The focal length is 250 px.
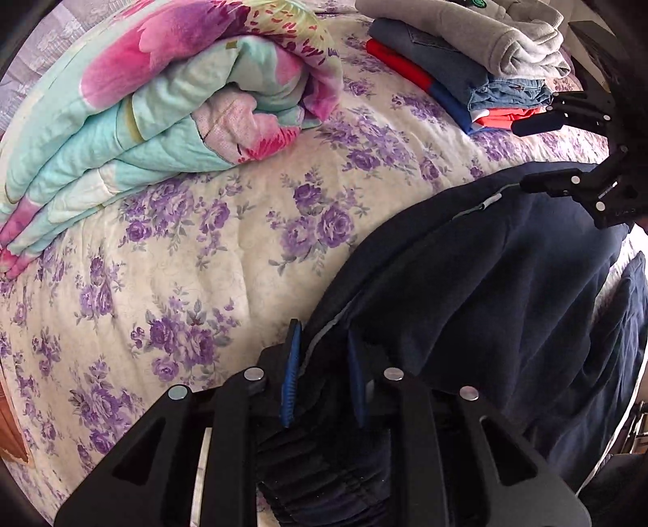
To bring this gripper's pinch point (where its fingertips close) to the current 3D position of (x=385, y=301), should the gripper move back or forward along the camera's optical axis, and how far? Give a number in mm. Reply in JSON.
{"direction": "back", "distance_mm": 23}

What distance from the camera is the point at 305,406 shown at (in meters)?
0.092

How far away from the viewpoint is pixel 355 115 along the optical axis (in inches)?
6.53

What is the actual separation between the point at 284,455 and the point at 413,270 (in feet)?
0.333

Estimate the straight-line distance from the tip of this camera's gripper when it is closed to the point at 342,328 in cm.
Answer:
2.8

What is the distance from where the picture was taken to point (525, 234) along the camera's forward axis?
0.132 m

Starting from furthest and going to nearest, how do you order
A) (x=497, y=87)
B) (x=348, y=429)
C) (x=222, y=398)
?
(x=497, y=87) > (x=348, y=429) > (x=222, y=398)

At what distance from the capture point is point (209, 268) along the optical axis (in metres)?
0.130

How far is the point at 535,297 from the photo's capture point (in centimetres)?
12.3

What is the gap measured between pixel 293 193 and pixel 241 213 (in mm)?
33

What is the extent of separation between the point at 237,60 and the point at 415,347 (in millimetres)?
169

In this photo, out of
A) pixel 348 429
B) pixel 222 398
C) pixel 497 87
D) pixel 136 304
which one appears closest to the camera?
pixel 222 398

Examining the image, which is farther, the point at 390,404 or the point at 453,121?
the point at 453,121

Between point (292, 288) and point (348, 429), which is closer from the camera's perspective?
point (348, 429)

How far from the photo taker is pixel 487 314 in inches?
4.22

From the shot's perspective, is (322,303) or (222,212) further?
(222,212)

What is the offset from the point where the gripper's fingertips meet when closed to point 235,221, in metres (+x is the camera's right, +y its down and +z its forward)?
(-0.051, -0.061, 0.008)

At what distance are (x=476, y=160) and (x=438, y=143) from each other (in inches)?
1.64

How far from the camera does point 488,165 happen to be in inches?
7.13

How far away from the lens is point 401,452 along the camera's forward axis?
0.045 metres

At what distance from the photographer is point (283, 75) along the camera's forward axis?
0.366ft

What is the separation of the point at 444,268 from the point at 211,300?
0.121 metres

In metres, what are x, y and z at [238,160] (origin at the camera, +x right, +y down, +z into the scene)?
(-0.053, -0.066, 0.141)

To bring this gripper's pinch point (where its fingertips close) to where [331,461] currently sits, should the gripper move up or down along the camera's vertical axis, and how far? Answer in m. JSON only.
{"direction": "down", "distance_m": 0.048}

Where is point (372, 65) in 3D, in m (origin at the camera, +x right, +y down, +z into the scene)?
(0.058, -0.231, 0.214)

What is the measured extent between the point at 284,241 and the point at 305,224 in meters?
0.014

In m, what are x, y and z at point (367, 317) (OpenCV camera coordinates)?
(0.019, 0.022, 0.105)
